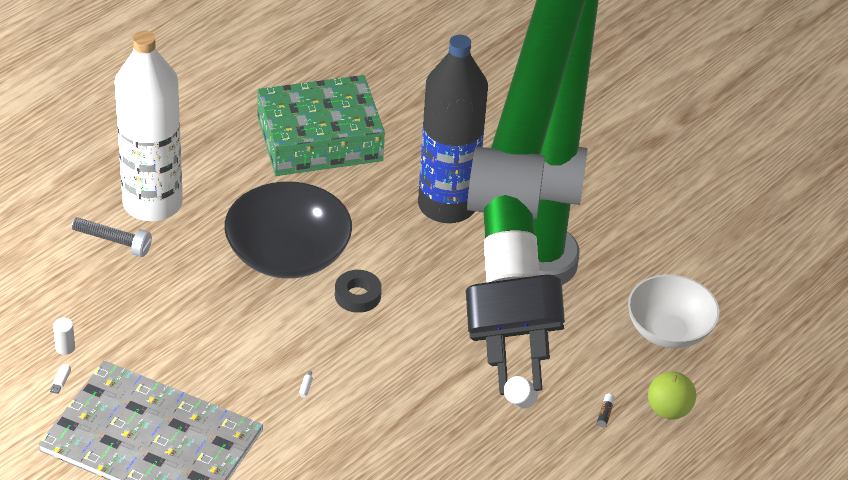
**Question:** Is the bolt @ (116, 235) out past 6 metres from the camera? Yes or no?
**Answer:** no

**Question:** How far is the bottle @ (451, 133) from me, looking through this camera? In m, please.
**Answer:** 3.10

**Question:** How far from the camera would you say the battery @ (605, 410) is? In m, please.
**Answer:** 2.97

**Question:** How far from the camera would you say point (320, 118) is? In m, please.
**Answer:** 3.29

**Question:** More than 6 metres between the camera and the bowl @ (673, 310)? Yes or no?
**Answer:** no

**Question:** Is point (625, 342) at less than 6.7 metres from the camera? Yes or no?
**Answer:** yes

